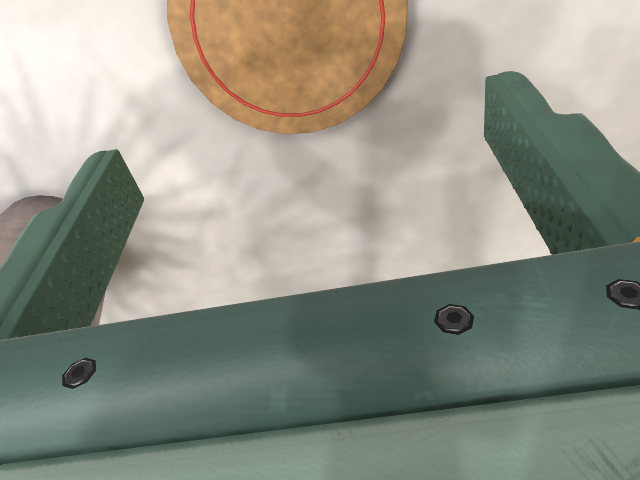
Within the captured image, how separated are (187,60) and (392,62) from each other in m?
0.086

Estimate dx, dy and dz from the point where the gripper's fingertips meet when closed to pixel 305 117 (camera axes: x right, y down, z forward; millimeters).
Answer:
(-1, -25, 70)

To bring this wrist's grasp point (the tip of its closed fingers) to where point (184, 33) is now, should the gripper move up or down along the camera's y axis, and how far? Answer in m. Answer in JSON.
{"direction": "up", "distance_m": 0.053}

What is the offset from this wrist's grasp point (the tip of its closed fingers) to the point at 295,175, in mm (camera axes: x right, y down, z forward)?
(-7, -3, 99)

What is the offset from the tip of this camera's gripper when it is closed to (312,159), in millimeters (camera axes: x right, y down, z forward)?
(2, -10, 93)

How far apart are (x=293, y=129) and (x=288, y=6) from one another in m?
0.053

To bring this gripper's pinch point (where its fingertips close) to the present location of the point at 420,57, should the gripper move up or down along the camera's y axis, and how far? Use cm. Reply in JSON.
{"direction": "up", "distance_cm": 4.9}

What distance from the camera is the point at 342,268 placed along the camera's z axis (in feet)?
0.961

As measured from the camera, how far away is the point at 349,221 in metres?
0.269

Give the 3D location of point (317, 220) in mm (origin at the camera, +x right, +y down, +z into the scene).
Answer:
(-1, -11, 268)

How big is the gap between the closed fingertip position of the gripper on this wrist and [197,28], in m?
0.082

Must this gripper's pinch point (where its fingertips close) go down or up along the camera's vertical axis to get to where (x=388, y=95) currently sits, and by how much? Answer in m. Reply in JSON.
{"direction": "up", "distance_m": 0.036}

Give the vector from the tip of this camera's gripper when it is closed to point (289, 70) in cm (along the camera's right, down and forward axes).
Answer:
(-0.7, -4.2, 5.5)

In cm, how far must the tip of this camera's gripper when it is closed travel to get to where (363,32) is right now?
7.4

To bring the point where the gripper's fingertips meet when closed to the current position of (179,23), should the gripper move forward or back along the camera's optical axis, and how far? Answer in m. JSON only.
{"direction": "forward", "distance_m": 0.042}

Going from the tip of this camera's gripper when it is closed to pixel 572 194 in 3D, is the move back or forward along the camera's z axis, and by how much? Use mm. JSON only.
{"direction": "back", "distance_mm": 57}

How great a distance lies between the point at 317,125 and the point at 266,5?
0.055m

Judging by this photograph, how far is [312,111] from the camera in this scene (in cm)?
21.7

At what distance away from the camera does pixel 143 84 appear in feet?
0.704

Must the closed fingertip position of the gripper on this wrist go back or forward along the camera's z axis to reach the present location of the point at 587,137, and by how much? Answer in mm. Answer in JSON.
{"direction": "back", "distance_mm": 45}
